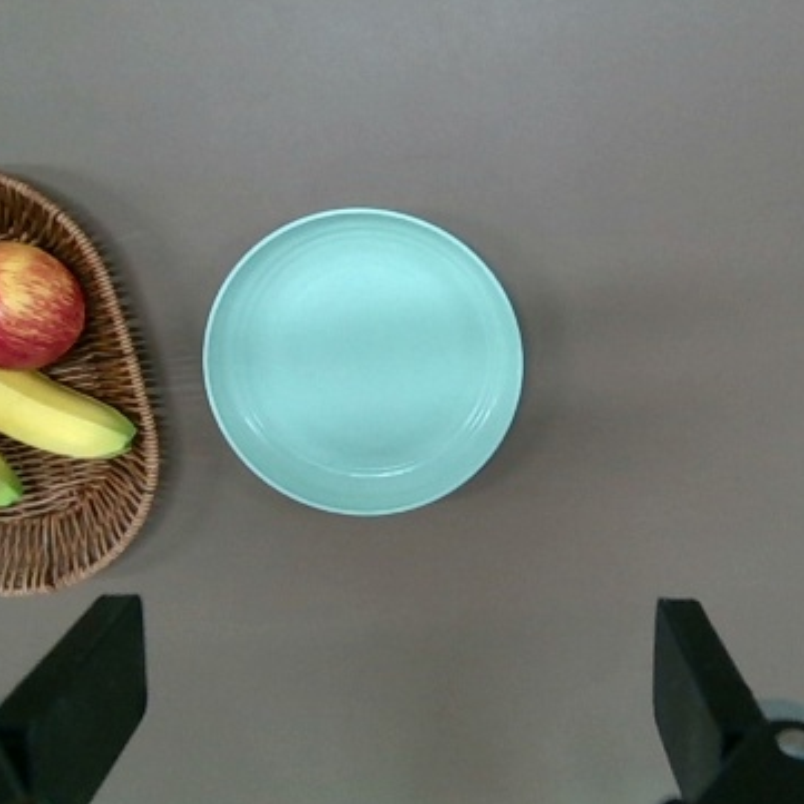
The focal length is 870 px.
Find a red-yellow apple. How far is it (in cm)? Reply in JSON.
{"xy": [12, 304], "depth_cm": 47.7}
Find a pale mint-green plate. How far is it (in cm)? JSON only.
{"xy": [364, 348], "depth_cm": 55.6}
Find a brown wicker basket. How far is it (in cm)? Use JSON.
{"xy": [81, 513], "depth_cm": 56.9}
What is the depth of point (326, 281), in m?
0.547
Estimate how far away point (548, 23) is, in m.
0.520
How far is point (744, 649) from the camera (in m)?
0.602
